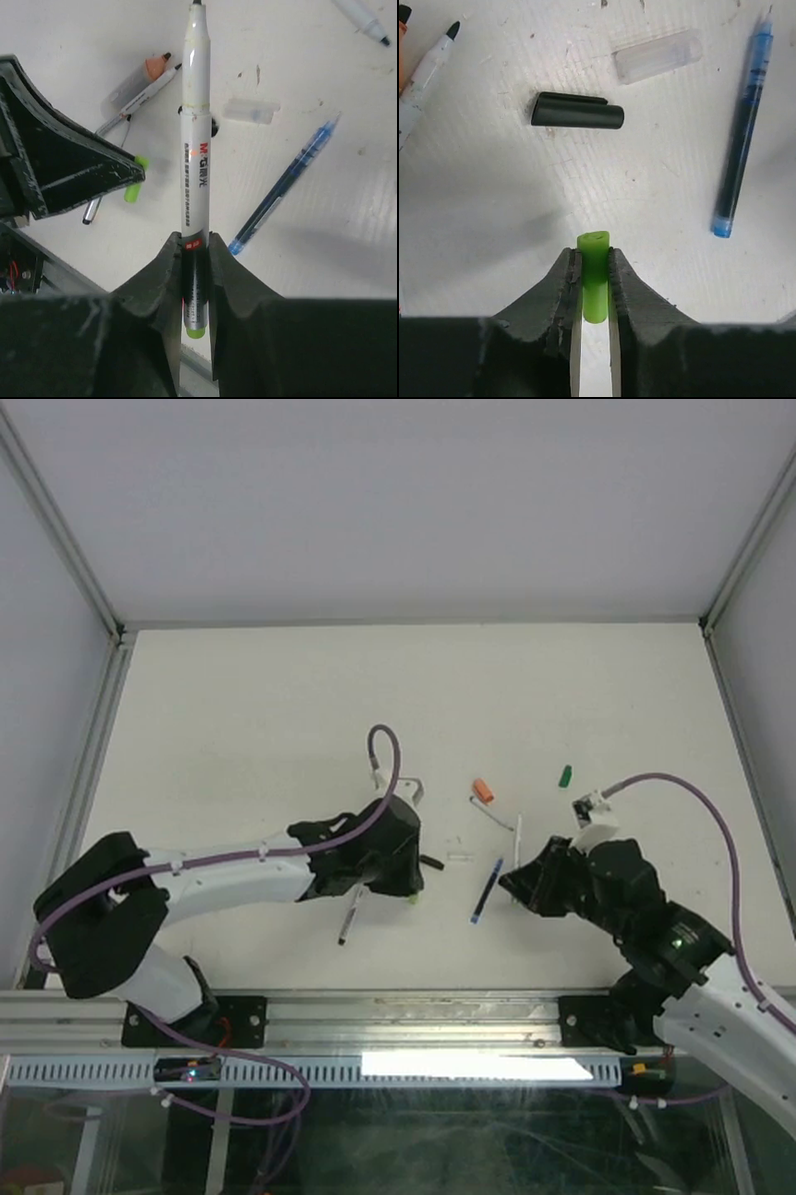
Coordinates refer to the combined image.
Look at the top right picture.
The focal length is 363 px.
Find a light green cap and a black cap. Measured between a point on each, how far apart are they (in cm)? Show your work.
Light green cap: at (596, 255), depth ≈ 13.8 cm
Black cap: at (577, 110), depth ≈ 15.8 cm
Gap across the image ≈ 6.1 cm
Depth gap = 15.8 − 13.8 = 2.0 cm
Total distance = √(gap across the image² + depth gap²) = √(6.1² + 2.0²) = 6.4 cm
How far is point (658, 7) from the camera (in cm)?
16.5
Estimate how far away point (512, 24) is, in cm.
14.6
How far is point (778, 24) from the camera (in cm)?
19.1
